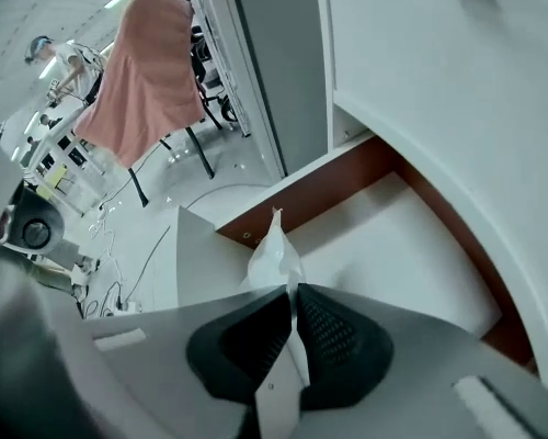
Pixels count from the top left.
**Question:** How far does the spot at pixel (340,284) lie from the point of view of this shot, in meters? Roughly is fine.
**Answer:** 0.21 meters

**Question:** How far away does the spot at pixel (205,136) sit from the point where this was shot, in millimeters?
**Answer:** 1206 millimeters

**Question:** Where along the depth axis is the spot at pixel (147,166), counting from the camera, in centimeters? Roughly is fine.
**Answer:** 124 centimeters

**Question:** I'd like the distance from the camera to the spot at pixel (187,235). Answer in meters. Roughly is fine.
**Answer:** 0.18 meters

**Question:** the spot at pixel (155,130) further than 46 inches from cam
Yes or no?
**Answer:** No

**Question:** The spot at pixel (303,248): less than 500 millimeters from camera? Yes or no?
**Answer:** Yes

